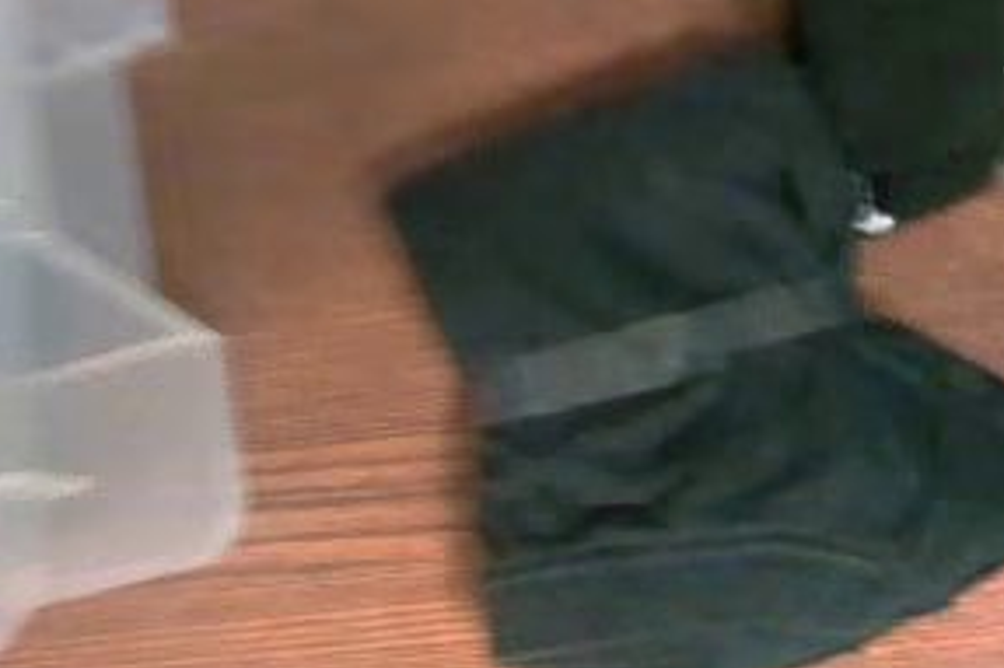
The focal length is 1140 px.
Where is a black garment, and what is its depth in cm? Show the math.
Location: (767, 470)
Endpoints: (576, 117), (833, 653)
Apparent size = sqrt((833 - 576)^2 + (653 - 117)^2) = 594 px
Actual size ≈ 14.6 cm
Distance from the camera = focal length * actual size / apparent size = 1140 * 14.6 / 594 = 28.0 cm
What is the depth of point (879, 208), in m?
0.289
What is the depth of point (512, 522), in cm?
28.6
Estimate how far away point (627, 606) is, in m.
0.270
